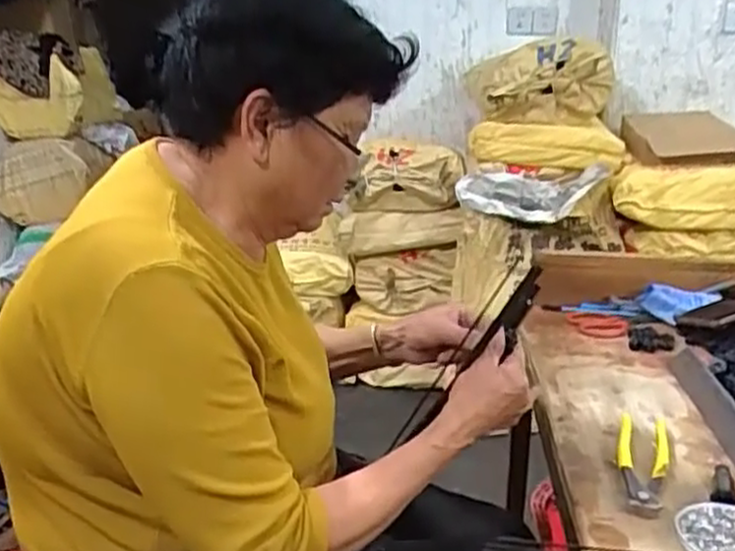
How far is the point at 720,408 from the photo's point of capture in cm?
85.6

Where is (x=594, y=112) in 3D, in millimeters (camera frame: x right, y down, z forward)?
(676, -486, 2299)

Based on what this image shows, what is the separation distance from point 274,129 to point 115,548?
0.42m

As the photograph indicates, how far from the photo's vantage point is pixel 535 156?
218.2cm

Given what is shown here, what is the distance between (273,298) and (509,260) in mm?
1411

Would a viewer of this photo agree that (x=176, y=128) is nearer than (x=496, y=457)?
Yes

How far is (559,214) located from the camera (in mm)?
2050

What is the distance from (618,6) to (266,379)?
82.85 inches

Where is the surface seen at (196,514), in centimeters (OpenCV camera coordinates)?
(-14.5, 20.2, 63.2)

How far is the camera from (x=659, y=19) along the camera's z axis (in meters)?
2.39

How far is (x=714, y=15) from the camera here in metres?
2.34

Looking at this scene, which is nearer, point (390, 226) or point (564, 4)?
point (390, 226)

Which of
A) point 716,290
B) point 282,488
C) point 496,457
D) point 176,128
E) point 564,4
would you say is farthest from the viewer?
point 564,4

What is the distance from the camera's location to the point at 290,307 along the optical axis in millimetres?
822

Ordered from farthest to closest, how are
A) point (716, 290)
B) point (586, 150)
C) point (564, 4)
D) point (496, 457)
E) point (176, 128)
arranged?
1. point (564, 4)
2. point (586, 150)
3. point (496, 457)
4. point (716, 290)
5. point (176, 128)

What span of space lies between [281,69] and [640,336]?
0.60 metres

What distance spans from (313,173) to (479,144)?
165.4 centimetres

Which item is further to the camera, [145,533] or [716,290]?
[716,290]

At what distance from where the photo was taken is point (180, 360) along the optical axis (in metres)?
0.60

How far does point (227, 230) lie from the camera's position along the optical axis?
0.73m

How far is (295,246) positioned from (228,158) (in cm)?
164.5

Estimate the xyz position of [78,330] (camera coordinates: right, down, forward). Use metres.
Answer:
(-0.244, 0.046, 0.626)

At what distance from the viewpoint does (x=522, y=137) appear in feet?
7.12
